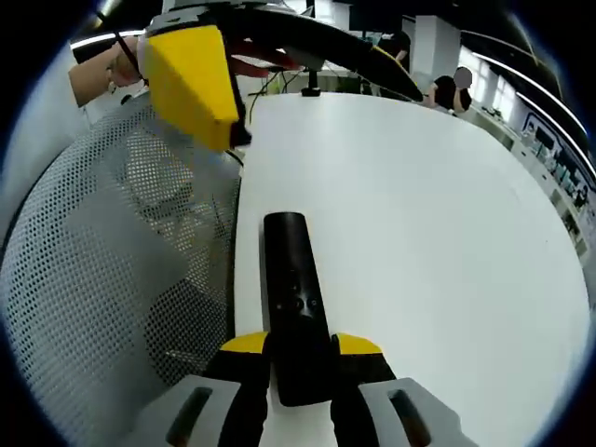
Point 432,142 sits 31.6 centimetres from the camera.
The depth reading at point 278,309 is 11.7 centimetres.
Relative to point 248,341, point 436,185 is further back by 13.4 centimetres.
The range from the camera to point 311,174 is 23.4 centimetres.
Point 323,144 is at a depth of 28.2 centimetres.
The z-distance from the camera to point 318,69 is 58.9 centimetres.
